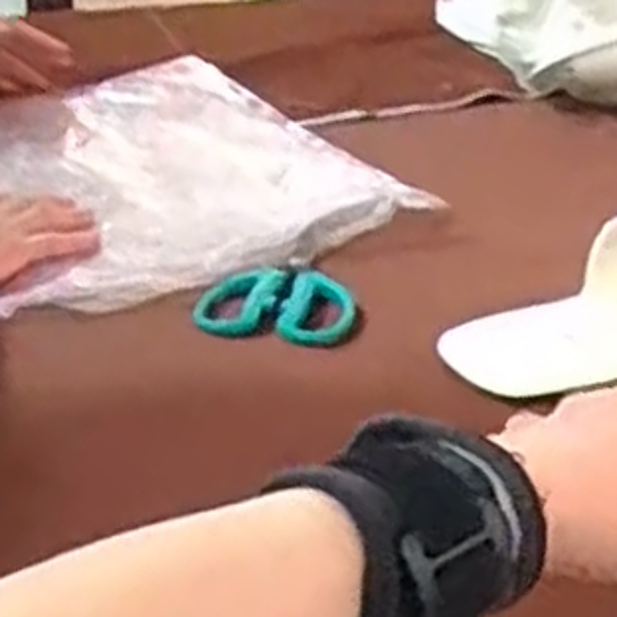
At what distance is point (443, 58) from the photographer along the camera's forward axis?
1.27 meters

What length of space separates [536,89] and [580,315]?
0.47 m

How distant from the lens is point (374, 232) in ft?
2.87

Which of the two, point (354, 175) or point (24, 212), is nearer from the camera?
point (24, 212)

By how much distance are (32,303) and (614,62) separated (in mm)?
545

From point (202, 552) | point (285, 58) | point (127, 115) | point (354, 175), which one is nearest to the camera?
point (202, 552)

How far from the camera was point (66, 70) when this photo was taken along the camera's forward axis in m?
1.21

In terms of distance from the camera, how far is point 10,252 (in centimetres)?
79.8

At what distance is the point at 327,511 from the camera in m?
0.33

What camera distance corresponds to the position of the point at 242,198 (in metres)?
0.91

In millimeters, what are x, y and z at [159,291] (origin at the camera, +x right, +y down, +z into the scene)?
(-92, -10, 799)

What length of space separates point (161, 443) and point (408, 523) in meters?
0.35

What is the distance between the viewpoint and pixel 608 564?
0.40 m

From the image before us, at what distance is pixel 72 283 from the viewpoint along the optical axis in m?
0.80

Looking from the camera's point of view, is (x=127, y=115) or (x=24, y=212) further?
(x=127, y=115)

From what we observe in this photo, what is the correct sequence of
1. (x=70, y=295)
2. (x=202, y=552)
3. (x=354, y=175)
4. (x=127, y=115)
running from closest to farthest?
1. (x=202, y=552)
2. (x=70, y=295)
3. (x=354, y=175)
4. (x=127, y=115)

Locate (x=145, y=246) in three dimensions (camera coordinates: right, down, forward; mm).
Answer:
(-108, -41, 859)

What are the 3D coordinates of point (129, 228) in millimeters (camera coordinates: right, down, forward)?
(-122, -54, 883)

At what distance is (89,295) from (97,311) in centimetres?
1.7

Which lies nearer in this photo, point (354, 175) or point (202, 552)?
point (202, 552)

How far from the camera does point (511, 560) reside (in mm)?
359

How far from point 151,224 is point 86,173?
10.7 centimetres

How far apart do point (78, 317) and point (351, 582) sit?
1.525ft
